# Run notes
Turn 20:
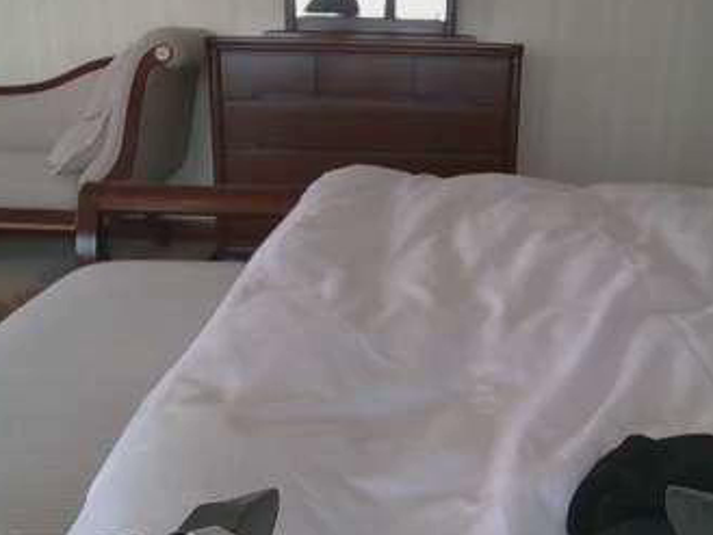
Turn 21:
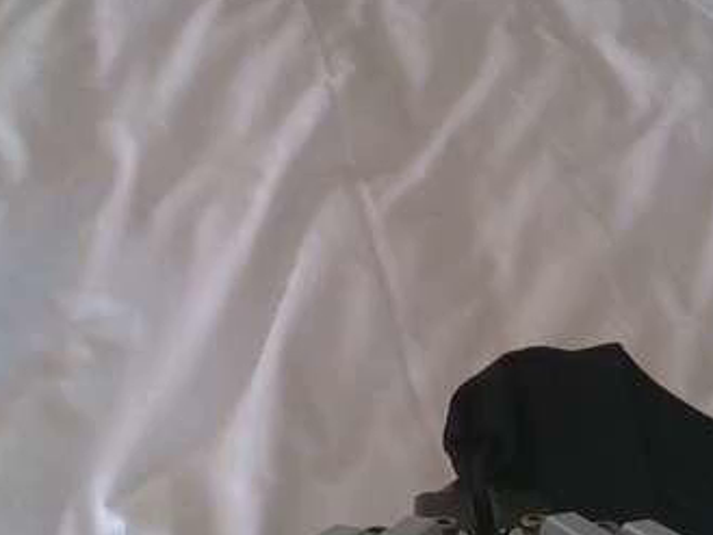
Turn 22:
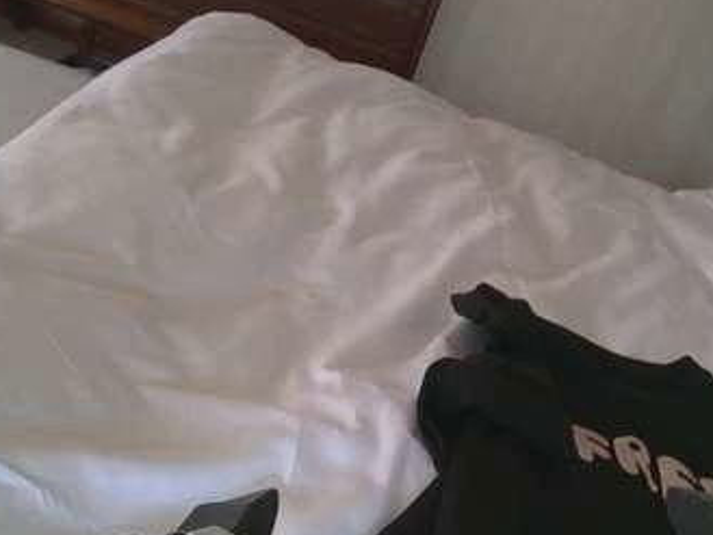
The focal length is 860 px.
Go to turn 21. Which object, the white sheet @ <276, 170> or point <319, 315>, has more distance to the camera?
the white sheet @ <276, 170>

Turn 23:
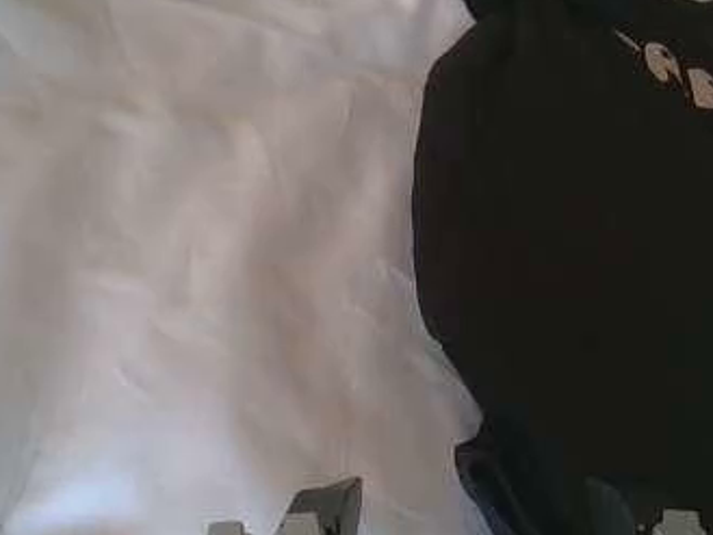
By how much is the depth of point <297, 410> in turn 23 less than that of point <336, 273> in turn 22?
50 centimetres

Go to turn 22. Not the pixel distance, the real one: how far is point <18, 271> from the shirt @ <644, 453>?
44 centimetres

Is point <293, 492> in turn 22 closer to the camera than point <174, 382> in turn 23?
no

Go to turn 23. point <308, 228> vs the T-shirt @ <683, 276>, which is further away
the T-shirt @ <683, 276>

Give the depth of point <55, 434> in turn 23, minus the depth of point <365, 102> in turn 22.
-114 centimetres

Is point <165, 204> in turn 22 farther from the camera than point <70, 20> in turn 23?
yes

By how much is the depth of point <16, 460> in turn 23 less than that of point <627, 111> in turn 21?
70 centimetres

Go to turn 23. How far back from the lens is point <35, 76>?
30 centimetres

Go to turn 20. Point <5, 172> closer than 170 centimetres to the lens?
no

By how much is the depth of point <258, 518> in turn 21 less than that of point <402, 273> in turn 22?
34 centimetres

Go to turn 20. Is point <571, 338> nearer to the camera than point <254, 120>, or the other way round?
point <571, 338>

